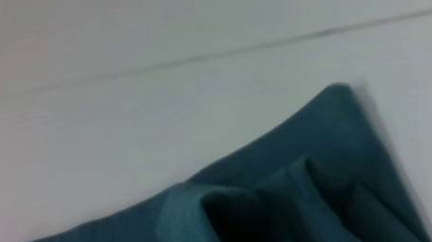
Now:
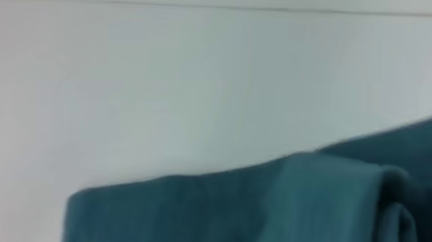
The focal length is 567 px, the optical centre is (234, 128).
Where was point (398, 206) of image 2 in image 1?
[233, 209]
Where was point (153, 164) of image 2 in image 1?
[80, 221]
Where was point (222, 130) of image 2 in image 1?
[128, 179]
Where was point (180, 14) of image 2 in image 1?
[89, 89]
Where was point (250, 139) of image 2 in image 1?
[149, 181]
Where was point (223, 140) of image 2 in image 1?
[129, 187]
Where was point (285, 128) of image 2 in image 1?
[174, 165]
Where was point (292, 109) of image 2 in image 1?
[178, 148]
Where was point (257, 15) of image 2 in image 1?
[145, 75]
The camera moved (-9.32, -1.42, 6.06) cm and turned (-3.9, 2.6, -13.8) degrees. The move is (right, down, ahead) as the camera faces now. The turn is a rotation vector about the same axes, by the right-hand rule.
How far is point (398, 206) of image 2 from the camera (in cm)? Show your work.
Same point in image 1: (233, 209)
Lens distortion: small
With the camera's turn undone = (233, 209) rotated by (3.9, -2.6, 13.8) degrees = (193, 165)
Parallax in x = 193 - 398 = -205 px
Pixels from centre = 193 - 234 = -41 px
Depth = (focal length · move right - pixels from centre · move ahead) / parallax = (567 · (-9.32) - (-41) · 6.06) / (-205) = (-5284.44 - (-248.46)) / (-205) = -5035.98 / (-205) = 24.6 cm
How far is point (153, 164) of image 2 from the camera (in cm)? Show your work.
Same point in image 1: (80, 221)
Lens distortion: small
With the camera's turn undone = (80, 221) rotated by (3.9, -2.6, 13.8) degrees = (40, 140)
Parallax in x = 40 - 153 = -113 px
Pixels from centre = 40 - 234 = -194 px
Depth = (focal length · move right - pixels from centre · move ahead) / parallax = (567 · (-9.32) - (-194) · 6.06) / (-113) = (-5284.44 - (-1175.64)) / (-113) = -4108.8 / (-113) = 36.4 cm
